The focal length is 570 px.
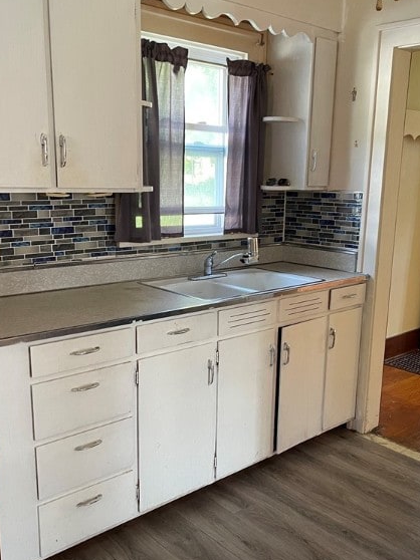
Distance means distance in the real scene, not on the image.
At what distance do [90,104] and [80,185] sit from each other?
0.31 m

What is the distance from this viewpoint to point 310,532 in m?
2.35

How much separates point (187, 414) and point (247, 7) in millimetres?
1879

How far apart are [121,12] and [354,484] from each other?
233 centimetres

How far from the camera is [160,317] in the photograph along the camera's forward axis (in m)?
2.26

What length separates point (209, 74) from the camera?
3205 millimetres

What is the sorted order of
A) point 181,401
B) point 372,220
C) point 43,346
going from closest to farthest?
point 43,346 < point 181,401 < point 372,220

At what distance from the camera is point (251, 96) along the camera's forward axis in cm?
322

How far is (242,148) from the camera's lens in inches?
128

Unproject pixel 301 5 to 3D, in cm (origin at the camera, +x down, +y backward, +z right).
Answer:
(-137, -291, 46)

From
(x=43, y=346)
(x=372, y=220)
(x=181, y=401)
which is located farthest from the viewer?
(x=372, y=220)

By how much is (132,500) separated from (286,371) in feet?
3.19

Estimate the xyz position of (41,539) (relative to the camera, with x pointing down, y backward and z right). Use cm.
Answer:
(94, -206, -61)

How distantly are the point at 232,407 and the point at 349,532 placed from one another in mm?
729

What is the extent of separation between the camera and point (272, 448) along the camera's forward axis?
285cm

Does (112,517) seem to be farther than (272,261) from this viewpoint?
No

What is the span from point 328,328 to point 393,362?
5.61 ft

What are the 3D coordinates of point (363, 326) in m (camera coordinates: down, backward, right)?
(0.27, -3.20, 0.87)

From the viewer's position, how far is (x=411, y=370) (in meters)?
4.26

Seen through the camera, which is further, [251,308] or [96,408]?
[251,308]

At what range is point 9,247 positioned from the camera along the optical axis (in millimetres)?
2470

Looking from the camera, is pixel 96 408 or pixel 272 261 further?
pixel 272 261

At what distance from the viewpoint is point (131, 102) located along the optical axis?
241cm
